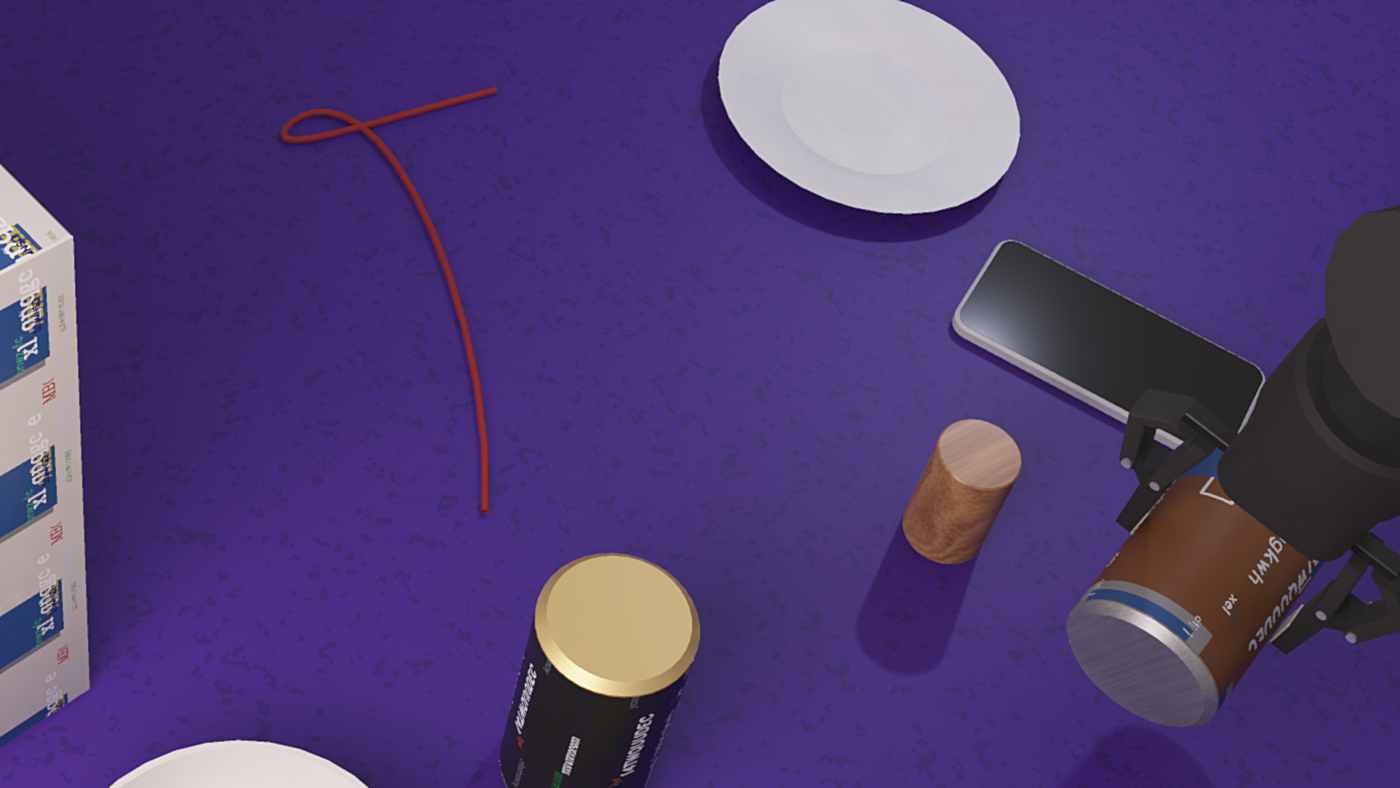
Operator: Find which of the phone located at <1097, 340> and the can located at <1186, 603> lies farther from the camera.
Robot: the phone
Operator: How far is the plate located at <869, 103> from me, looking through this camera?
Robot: 126.6 cm
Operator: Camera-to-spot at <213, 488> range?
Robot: 103.0 cm
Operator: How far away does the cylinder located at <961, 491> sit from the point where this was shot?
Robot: 104.0 cm
